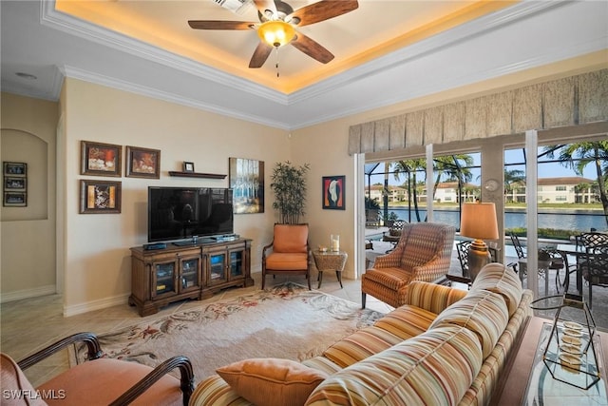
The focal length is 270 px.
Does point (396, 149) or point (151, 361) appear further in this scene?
point (396, 149)

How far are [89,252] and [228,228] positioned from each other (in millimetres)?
1688

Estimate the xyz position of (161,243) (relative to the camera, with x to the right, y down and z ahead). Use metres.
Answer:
(-1.87, 0.54, 3.52)

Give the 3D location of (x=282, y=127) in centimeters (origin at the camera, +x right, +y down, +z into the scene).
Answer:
(-43, -151, 538)

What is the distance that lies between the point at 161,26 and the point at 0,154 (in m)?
2.82

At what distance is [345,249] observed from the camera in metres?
4.61

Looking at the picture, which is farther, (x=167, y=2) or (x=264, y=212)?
(x=264, y=212)

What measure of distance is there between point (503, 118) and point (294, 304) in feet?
10.8

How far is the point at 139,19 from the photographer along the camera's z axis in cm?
269

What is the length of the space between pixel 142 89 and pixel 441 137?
402 cm

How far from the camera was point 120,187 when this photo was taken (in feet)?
11.3

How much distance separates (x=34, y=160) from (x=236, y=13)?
355cm

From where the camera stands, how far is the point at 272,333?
2658 millimetres

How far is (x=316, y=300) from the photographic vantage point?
3484 mm

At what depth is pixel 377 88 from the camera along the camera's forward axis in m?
3.63

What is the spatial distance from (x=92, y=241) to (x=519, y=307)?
4.12m

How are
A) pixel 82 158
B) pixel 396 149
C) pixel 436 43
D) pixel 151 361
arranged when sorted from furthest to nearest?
1. pixel 396 149
2. pixel 82 158
3. pixel 436 43
4. pixel 151 361

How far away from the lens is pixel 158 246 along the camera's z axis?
333 centimetres

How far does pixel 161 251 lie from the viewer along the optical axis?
3.22 metres

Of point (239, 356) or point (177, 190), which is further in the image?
point (177, 190)

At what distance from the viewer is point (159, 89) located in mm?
3693

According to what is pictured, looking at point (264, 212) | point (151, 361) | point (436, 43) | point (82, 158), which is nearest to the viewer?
point (151, 361)

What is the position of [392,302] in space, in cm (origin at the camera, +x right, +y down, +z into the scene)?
(91, 102, 274)
